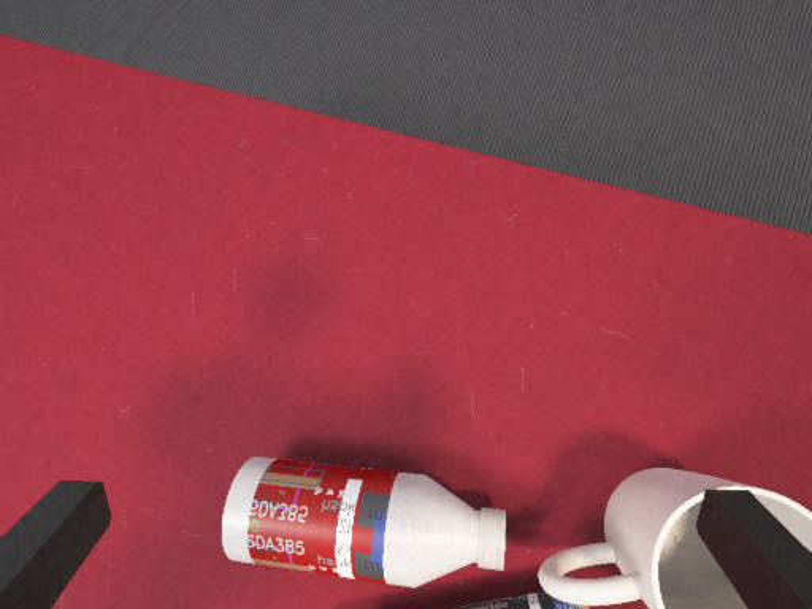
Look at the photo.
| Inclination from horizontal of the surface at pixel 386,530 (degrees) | 7 |
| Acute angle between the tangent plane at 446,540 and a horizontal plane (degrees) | 28 |
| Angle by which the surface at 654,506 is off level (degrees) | 90 |
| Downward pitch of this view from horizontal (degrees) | 74 |
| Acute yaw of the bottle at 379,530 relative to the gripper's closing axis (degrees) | 4 |
